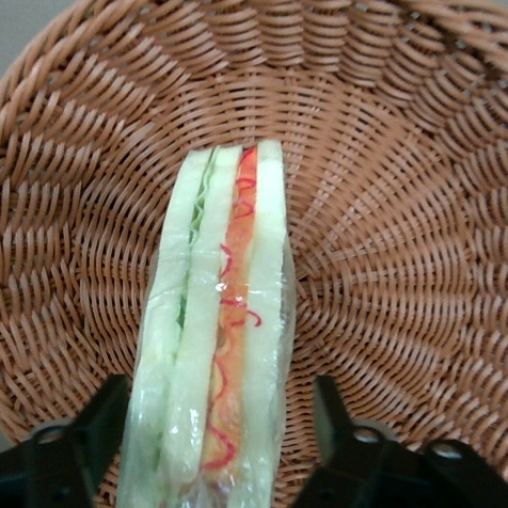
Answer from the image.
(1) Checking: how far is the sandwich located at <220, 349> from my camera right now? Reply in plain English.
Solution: The camera is 137 mm from the sandwich located at <220, 349>.
